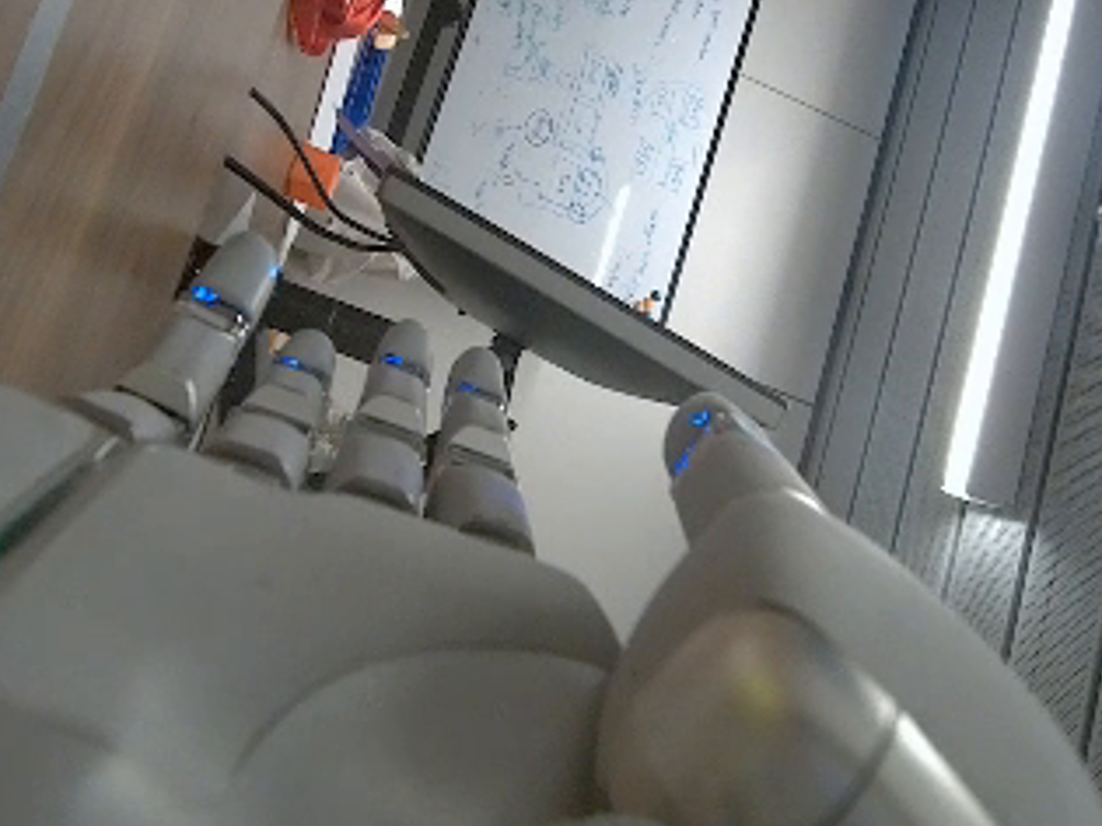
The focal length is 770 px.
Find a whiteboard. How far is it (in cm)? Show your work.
Pixel: (592, 71)
Edge pixels: (467, 25), (722, 110)
Apparent size = sqrt((722 - 467)^2 + (110 - 25)^2) = 269 px
Physical size: about 75.9 cm
Depth = focal length * physical size / apparent size = 770 * 75.9 / 269 = 217.3 cm
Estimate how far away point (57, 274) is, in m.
0.316
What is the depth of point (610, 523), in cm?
236.0
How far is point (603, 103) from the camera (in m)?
2.154
